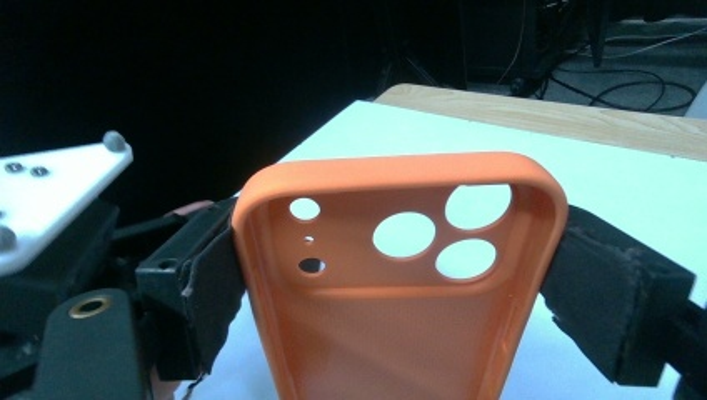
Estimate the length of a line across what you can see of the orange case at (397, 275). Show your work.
Actual span ≈ 6.9 cm
Endpoints: (246, 278), (543, 274)
Apparent span = √((543 - 246)² + (278 - 274)²) = 297 px
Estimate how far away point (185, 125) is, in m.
0.939
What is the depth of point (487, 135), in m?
0.416
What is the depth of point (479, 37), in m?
1.458
